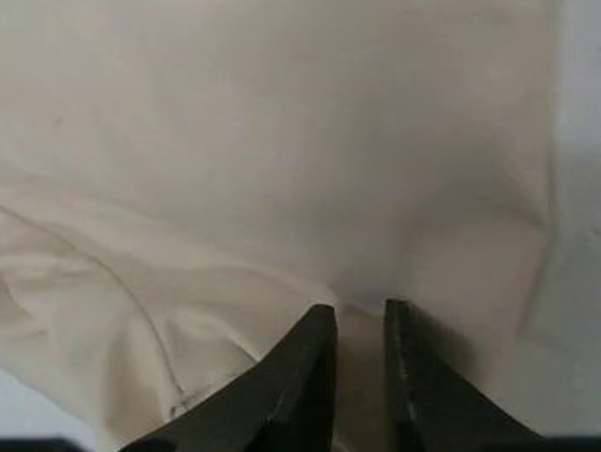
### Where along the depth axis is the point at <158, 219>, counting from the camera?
Estimated at 193 millimetres.

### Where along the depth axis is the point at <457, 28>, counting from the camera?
Estimated at 138 millimetres.

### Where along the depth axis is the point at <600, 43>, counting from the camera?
Estimated at 122 millimetres.

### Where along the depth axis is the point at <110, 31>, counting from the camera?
Estimated at 199 millimetres.

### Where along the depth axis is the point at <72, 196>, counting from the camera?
Estimated at 210 millimetres.

